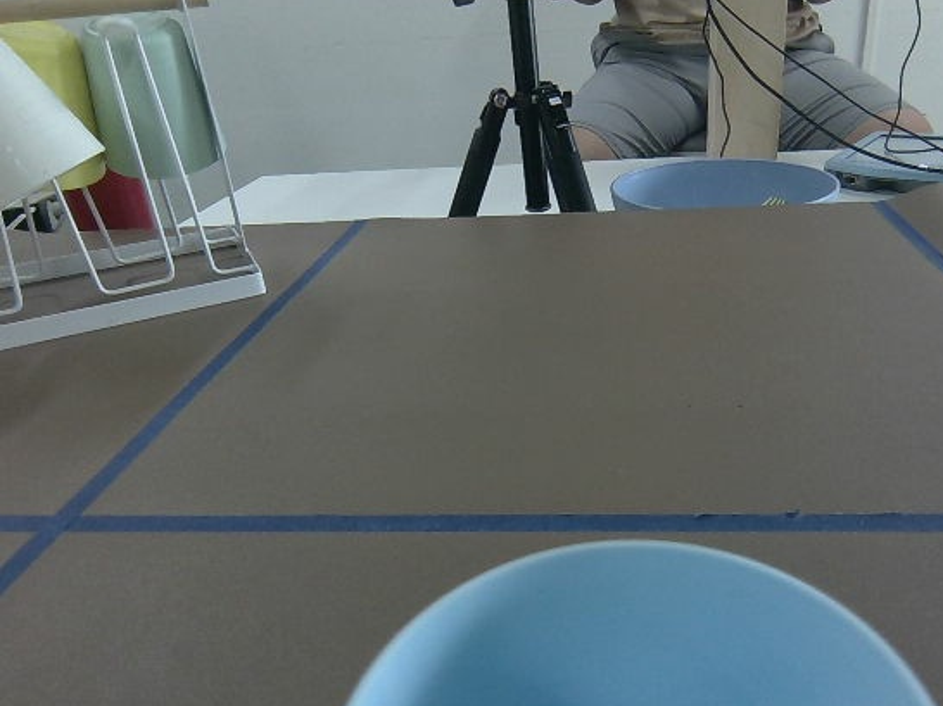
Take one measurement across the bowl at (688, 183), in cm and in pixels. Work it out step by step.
Real size ~ 19.7 cm
Opposite edges: (611, 186), (836, 178)
Apparent size = sqrt((836 - 611)**2 + (186 - 178)**2) = 225 px
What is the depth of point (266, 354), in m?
0.424
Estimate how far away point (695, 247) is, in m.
0.537
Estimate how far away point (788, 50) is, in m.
1.478
